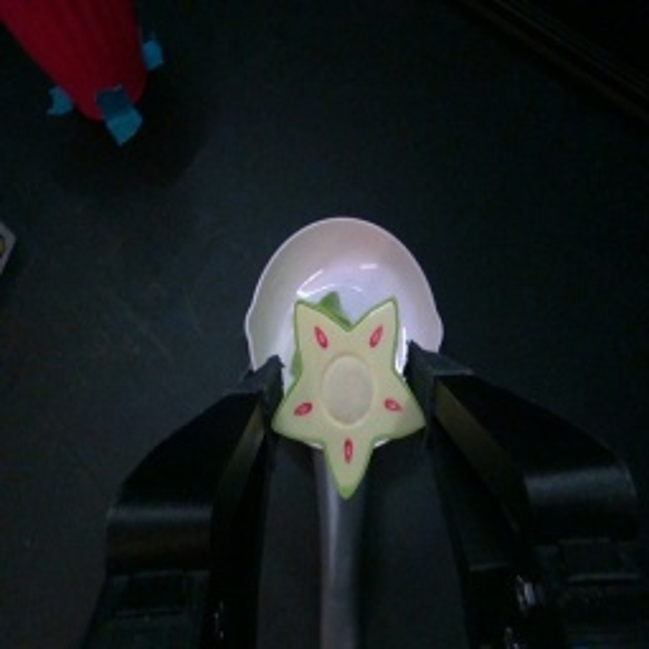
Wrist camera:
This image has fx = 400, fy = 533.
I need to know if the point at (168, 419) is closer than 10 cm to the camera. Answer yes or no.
No.
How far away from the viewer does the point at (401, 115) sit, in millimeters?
322 mm.
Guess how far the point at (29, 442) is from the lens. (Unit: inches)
10.1 in.
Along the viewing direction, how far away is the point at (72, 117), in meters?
0.323 m.
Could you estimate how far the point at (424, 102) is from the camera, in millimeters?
322 mm.
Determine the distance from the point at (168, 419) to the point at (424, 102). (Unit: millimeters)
265 mm.
